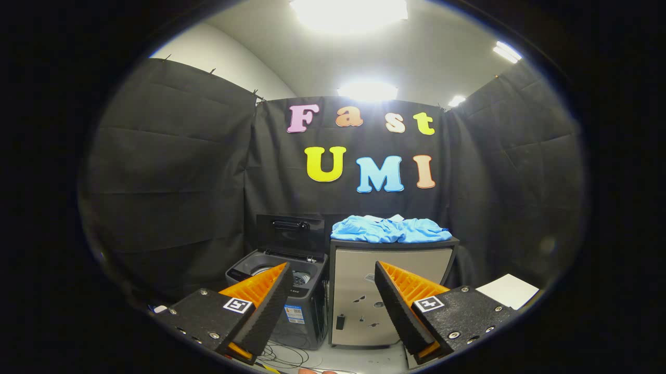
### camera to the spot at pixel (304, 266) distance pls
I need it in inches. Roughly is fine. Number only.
28

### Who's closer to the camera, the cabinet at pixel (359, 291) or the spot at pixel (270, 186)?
cabinet at pixel (359, 291)

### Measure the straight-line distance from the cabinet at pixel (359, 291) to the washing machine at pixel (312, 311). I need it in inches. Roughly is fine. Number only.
9

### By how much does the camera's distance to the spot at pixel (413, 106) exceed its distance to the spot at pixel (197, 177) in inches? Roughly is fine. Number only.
20

